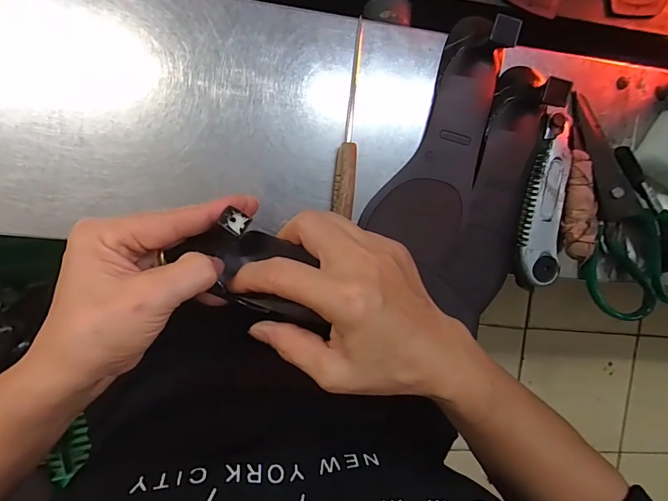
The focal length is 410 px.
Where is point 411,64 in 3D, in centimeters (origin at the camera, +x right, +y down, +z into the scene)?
(6.5, -15.6, 34.5)

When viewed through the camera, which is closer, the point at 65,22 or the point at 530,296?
the point at 65,22

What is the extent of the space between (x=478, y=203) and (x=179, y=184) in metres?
0.25

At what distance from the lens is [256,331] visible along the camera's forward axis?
0.847ft

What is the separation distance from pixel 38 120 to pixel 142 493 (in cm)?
27.0

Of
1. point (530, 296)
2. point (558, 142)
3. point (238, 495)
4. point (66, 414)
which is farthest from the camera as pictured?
point (530, 296)

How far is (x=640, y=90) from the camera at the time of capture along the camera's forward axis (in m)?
0.38

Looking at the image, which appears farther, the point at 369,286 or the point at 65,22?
the point at 65,22

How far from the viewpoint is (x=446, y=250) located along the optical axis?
0.37 meters

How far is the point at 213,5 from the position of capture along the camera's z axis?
1.045ft

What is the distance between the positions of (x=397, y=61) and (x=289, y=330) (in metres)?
0.24

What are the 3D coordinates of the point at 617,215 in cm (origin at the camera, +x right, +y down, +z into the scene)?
(26.1, -3.3, 37.8)

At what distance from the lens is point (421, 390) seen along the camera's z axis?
0.24 m

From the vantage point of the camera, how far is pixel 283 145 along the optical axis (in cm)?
33.2

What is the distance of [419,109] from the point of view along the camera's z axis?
0.35 meters

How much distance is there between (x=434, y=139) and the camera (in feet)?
1.13

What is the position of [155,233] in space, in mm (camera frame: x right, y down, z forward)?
(-101, -9, 232)

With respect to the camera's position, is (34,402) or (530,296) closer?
(34,402)

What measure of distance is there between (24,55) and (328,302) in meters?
0.29

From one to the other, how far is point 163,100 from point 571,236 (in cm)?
35.6

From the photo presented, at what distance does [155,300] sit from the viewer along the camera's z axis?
0.709 ft

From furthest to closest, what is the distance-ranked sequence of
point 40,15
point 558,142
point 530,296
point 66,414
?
point 530,296, point 558,142, point 40,15, point 66,414

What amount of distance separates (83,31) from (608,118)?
1.453 feet
